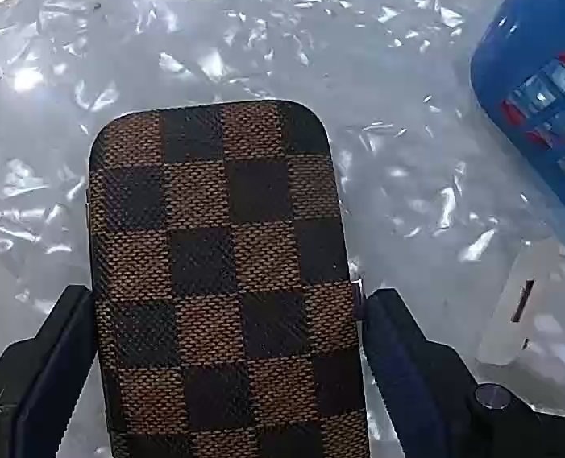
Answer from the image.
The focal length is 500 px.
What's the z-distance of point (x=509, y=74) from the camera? ~12.5cm
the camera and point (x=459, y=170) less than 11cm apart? No
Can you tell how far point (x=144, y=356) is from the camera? ~11.1cm
